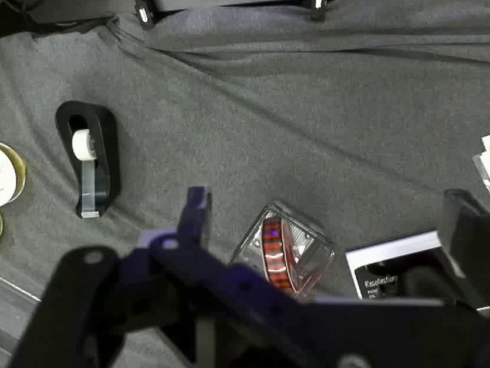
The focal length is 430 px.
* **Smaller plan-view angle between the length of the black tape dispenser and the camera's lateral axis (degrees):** 81°
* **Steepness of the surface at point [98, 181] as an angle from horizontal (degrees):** 25°
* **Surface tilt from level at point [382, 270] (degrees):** 6°
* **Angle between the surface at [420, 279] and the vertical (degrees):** 2°
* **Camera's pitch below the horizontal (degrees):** 73°
